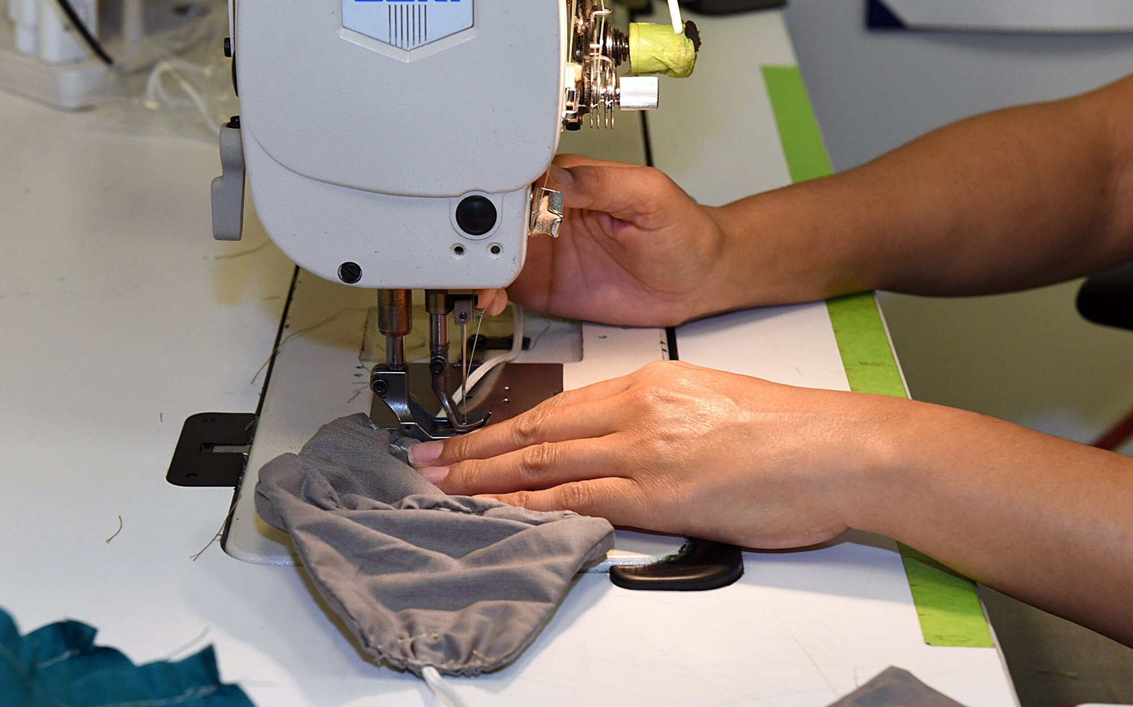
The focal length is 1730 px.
Compute the depth of the gray fabric mask located at (422, 554) in camera coordinates.
About 64.4 cm.
What is the Euclidean distance between the gray fabric mask located at (422, 554) and the presser foot located at (417, 413)?
About 9.3 cm.
Please report the distance between the lens and the presser foot located at (417, 413).
About 72.2 cm.
Work out how far the black machine part located at (684, 570) is from the camera's viewpoint.
About 66.1 cm.
